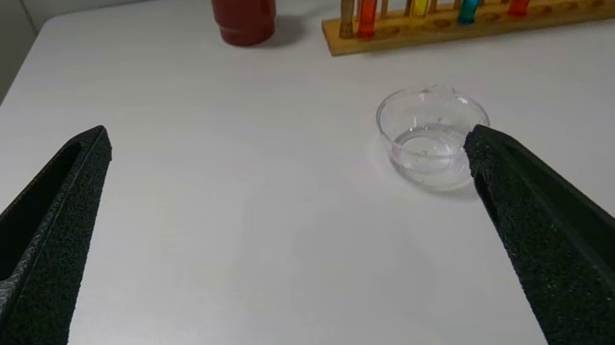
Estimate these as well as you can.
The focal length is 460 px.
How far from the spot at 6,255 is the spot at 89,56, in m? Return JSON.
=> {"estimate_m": 0.541}
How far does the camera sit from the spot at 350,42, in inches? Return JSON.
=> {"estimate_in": 20.5}
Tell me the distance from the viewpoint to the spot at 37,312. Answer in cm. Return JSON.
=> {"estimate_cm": 7.6}
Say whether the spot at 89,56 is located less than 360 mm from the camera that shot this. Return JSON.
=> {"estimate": false}
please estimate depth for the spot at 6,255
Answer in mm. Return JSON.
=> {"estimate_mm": 75}
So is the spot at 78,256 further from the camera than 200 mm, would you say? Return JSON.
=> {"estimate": false}
